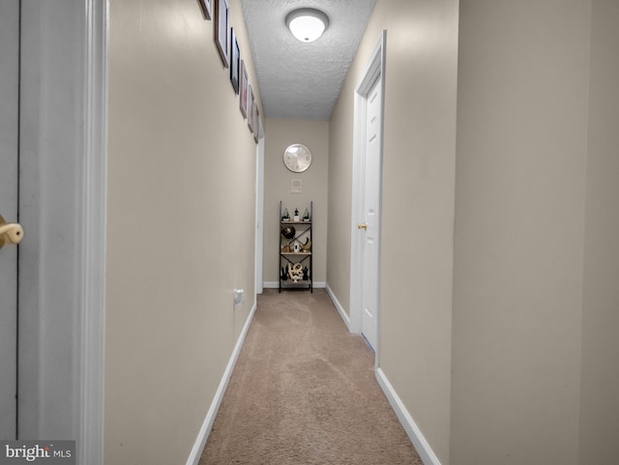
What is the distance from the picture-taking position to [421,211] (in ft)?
4.61

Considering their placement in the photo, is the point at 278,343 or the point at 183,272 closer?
the point at 183,272

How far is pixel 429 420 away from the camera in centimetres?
128

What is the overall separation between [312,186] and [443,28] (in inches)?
142

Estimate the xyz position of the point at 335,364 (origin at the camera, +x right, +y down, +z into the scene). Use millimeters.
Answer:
(170, 879, 2201)

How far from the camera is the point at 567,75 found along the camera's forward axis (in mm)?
892

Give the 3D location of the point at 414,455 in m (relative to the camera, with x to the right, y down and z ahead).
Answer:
(0.42, 0.90, 1.34)

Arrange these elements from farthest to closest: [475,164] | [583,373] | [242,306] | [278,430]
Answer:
[242,306]
[278,430]
[475,164]
[583,373]

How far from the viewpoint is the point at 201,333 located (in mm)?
1340

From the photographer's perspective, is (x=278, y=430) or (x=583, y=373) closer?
(x=583, y=373)

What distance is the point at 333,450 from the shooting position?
1354 mm

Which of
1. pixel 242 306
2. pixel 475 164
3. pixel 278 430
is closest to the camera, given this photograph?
pixel 475 164

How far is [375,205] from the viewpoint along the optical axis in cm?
243

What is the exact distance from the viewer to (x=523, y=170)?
0.98 metres

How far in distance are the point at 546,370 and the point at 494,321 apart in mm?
179

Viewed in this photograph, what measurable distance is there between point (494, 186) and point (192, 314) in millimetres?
1119

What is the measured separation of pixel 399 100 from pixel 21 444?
1.82m

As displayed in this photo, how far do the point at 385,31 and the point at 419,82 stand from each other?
77cm

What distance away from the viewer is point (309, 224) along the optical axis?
15.6 feet

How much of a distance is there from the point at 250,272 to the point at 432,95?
2274 mm

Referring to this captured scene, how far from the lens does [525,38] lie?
38.3 inches

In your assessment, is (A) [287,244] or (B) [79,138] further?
(A) [287,244]

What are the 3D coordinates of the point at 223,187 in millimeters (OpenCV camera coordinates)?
(-453, -241, 1755)
